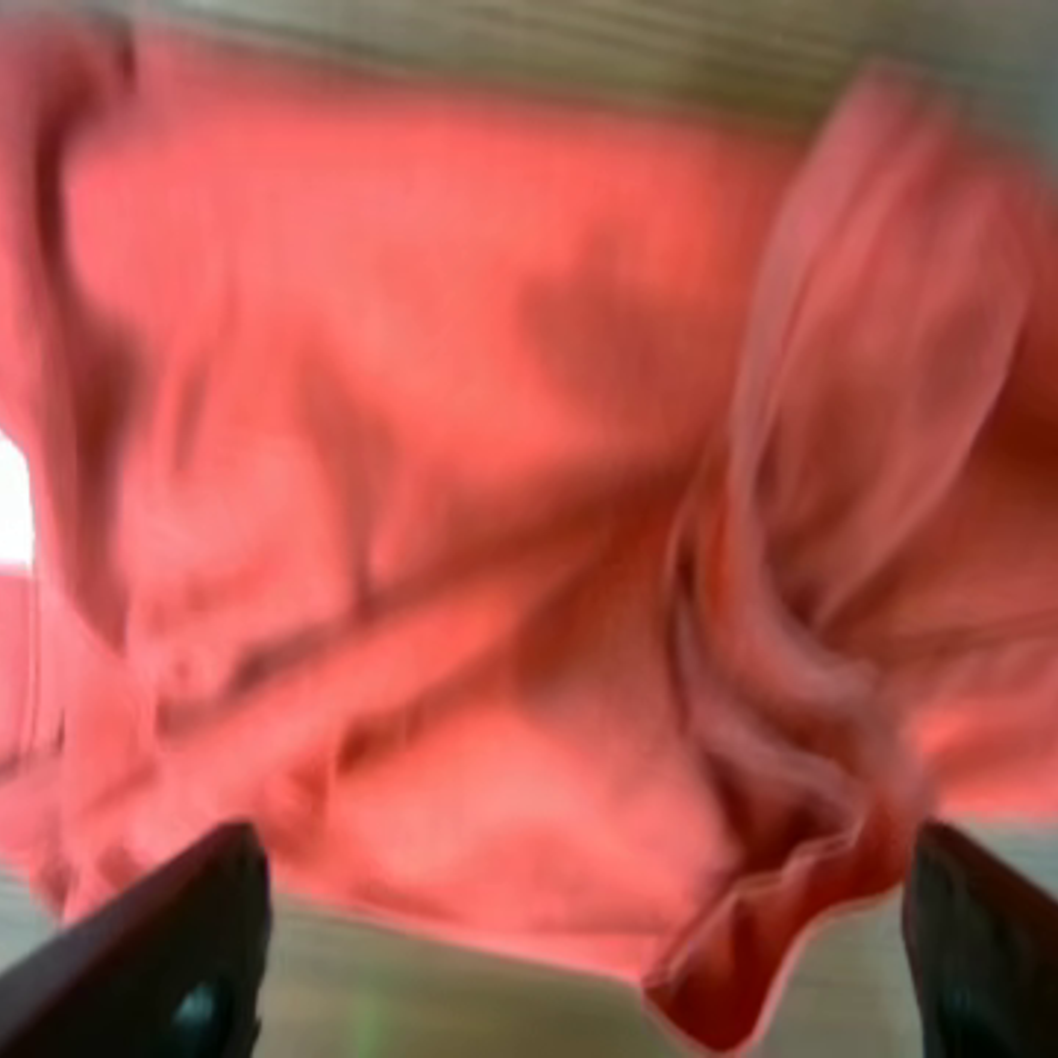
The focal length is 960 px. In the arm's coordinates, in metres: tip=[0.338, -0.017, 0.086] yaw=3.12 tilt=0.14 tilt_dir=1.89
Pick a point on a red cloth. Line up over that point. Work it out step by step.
Red cloth: pixel (695, 495)
Going straight down, the gripper lands at: (568, 459)
Gap right in the picture ≈ 0.022 m
Gap up in the picture ≈ -0.007 m
Picture right, in the arm's axes = (cos(yaw), sin(yaw)) = (cos(3.12), sin(3.12)) = (-1.000, 0.022)
Picture up, in the arm's axes = (-sin(yaw), cos(yaw)) = (-0.022, -1.000)
Move = gap right × picture right + gap up × picture up = 0.022 × (-1.000, 0.022) + (-0.007) × (-0.022, -1.000) = (-0.022, 0.007) m
Target = tip + move = (0.338, -0.017) + (-0.022, 0.007) = (0.316, -0.010) m
Length of the move = √((-0.022)² + 0.007²) = 0.023 m
Lined up before moving (within 0.02 m)? 0.023 ≥ 0.02, so no
